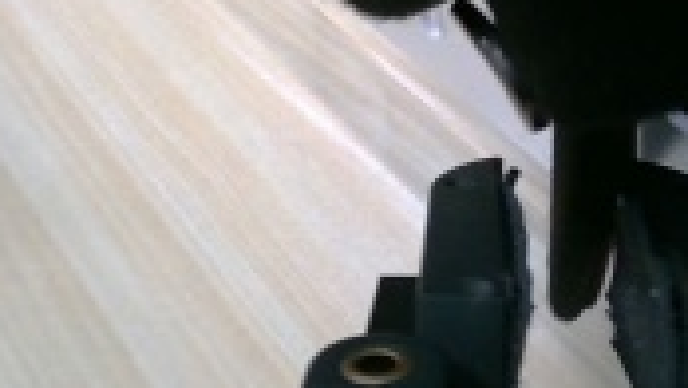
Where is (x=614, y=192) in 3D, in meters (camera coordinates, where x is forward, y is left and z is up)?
(0.093, -0.030, 0.000)

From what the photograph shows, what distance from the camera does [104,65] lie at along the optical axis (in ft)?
1.02

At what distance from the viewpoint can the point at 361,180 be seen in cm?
25.9

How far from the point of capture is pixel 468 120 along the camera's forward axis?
0.866 ft

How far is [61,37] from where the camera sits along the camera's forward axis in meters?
0.32

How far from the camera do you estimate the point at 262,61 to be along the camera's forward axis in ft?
0.97

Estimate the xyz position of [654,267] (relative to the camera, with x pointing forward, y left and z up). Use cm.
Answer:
(7.9, -3.0, -0.7)

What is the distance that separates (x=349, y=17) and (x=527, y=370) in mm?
145

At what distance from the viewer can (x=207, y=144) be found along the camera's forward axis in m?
0.28

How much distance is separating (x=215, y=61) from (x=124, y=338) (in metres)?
0.10

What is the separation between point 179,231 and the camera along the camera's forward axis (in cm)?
26.1

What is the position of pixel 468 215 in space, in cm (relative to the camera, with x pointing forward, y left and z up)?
(9.1, -1.4, -0.2)

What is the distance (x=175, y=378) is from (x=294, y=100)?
0.316ft

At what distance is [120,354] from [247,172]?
2.52 inches

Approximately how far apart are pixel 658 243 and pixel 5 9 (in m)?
0.31

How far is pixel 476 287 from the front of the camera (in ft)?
0.26

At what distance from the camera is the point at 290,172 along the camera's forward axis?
0.873 ft

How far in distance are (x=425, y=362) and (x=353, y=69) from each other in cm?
22.0
